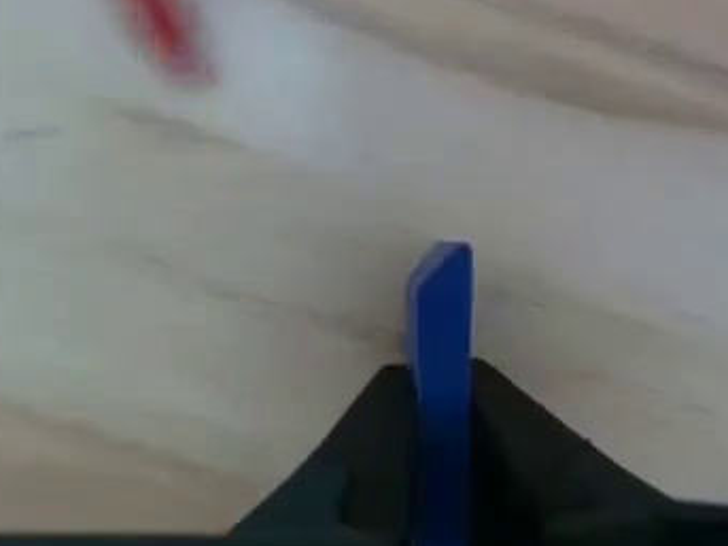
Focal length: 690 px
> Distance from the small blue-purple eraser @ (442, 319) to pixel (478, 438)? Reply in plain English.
1.9cm or so.
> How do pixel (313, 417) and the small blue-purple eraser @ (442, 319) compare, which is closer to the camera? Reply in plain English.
The nearer one is the small blue-purple eraser @ (442, 319).
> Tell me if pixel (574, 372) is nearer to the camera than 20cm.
yes
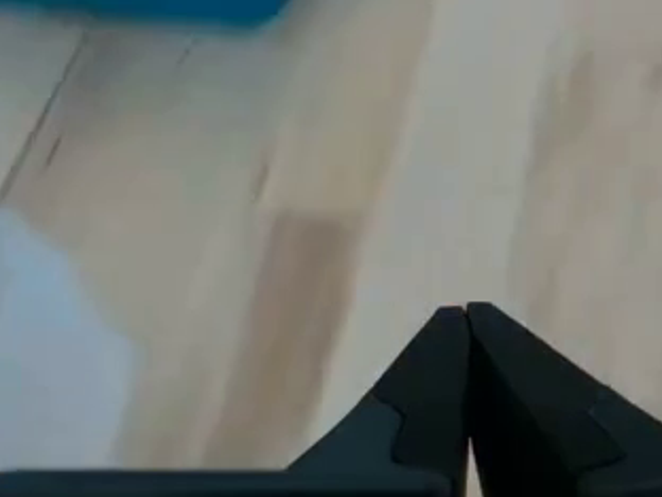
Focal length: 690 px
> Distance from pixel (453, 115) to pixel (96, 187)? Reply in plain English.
12.1cm or so.
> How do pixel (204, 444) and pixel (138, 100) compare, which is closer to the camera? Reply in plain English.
The nearer one is pixel (204, 444).
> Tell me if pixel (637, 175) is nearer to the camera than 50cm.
yes
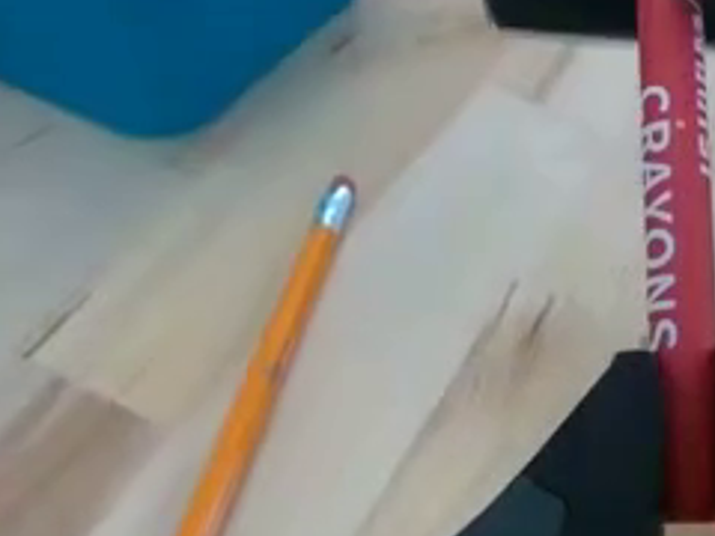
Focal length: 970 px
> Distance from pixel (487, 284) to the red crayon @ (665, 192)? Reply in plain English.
14.9cm or so.
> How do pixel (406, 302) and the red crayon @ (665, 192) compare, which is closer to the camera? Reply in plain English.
The nearer one is the red crayon @ (665, 192).
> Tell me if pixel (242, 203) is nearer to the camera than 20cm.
no
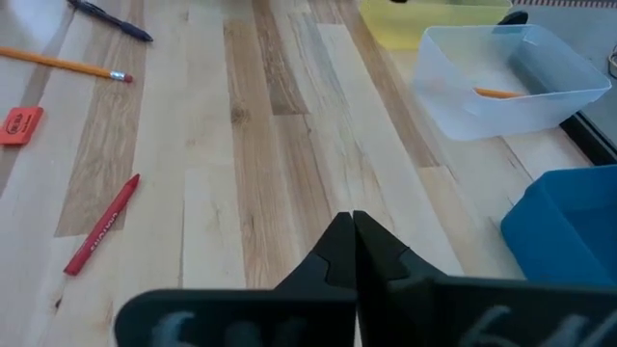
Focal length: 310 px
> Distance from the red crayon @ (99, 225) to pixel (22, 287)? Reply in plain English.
5.7cm or so.
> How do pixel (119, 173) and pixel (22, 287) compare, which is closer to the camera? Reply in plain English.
The nearer one is pixel (22, 287).
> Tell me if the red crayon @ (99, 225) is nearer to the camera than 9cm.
no
